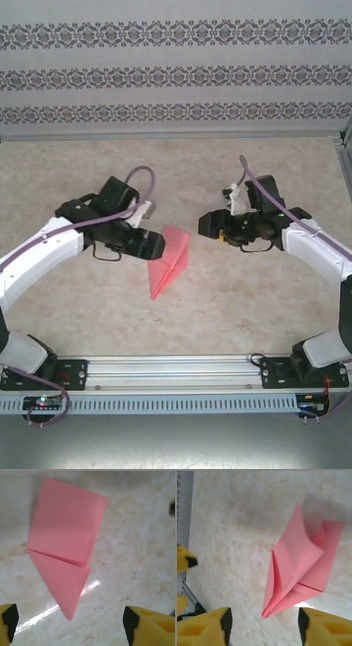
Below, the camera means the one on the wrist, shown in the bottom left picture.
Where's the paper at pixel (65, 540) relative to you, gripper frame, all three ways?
left: 9 mm, up: 6 mm, forward: 130 mm
